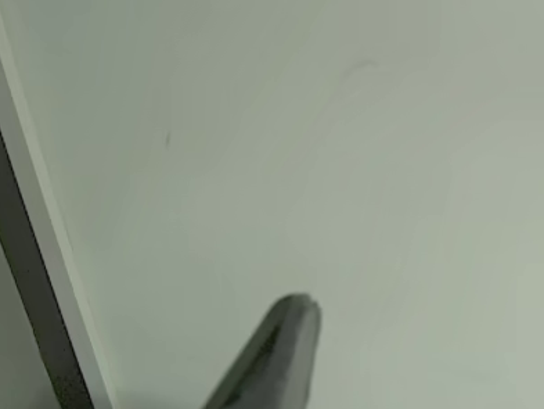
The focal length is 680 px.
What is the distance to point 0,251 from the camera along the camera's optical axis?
0.767 meters

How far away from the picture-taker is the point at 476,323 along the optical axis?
2.131 feet

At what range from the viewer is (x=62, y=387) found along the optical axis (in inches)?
33.28

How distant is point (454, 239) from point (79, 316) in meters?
0.415

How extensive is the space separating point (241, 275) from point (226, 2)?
10.42 inches

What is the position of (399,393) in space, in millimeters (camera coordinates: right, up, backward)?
(138, -206, -719)

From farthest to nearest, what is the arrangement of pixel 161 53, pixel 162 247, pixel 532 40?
pixel 162 247, pixel 161 53, pixel 532 40

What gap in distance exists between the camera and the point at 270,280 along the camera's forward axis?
0.696m

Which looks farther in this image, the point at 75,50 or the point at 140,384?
the point at 140,384

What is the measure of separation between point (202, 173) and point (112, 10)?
0.155 metres

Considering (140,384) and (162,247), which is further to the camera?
(140,384)

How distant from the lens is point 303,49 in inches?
22.71

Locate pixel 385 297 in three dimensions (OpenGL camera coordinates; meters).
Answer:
(0.113, -0.092, -0.667)

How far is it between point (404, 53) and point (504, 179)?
13.9 cm

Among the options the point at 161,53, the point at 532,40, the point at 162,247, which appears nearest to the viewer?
the point at 532,40

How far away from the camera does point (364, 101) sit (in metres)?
0.582

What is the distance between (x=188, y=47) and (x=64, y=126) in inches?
5.99

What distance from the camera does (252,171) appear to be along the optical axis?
64.5cm

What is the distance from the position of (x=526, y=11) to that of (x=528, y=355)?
13.47 inches

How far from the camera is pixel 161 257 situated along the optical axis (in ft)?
2.371

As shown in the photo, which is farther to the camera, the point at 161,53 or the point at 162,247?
the point at 162,247

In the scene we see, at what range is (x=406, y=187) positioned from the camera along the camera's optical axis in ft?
1.988

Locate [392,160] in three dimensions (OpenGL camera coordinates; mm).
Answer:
(107, 40, -597)
